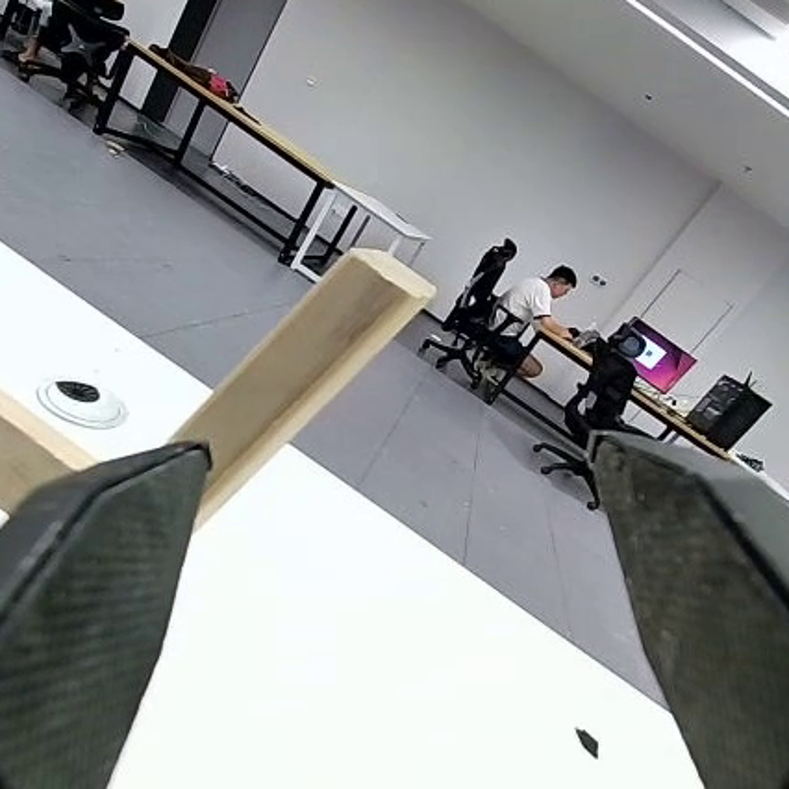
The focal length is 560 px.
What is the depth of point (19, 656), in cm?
5.4
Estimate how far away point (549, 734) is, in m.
0.366
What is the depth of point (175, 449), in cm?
9.3
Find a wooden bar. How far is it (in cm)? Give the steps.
Location: (371, 293)
Opposite edges: (258, 347), (319, 407)
Size in the image = √((319 - 258)² + (407 - 347)²) = 86 px
Real size ≈ 2.3 cm
Distance from the camera = focal length × real size / size in the image = 560 × 2.3 / 86 = 15.0 cm
